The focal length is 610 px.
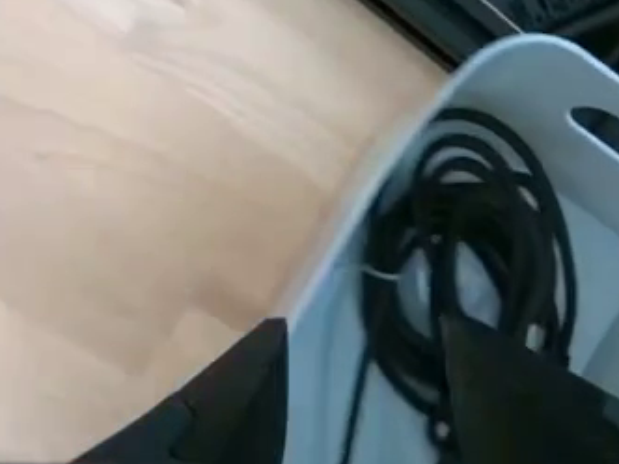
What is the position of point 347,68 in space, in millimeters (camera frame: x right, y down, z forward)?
(14, -59, 217)

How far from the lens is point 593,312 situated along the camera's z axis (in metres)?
0.23

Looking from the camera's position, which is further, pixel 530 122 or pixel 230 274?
pixel 230 274

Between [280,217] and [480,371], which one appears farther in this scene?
[280,217]

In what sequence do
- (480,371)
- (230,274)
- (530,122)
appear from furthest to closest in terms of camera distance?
(230,274), (530,122), (480,371)

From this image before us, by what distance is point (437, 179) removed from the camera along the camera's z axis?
20.8 centimetres

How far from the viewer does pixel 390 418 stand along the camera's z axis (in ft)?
0.76

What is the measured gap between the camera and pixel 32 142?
0.20 m

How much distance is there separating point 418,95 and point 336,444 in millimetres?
134

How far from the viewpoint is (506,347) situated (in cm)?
9.0

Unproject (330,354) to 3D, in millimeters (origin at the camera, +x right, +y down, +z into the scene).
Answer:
(8, 46, 225)

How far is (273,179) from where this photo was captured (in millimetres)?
216

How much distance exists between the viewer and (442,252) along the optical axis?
210mm

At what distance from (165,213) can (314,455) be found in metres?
0.11

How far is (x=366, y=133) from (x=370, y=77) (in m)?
0.02

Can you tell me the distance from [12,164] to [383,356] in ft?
0.48

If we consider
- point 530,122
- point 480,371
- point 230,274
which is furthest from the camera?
point 230,274

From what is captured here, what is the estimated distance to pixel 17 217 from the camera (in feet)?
0.67

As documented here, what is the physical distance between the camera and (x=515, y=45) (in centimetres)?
14.8

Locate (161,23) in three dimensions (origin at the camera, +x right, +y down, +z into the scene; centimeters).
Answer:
(-5.0, -7.1, 20.5)

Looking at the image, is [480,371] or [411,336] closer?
[480,371]

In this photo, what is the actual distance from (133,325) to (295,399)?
2.56 inches

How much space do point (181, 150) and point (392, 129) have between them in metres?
0.08
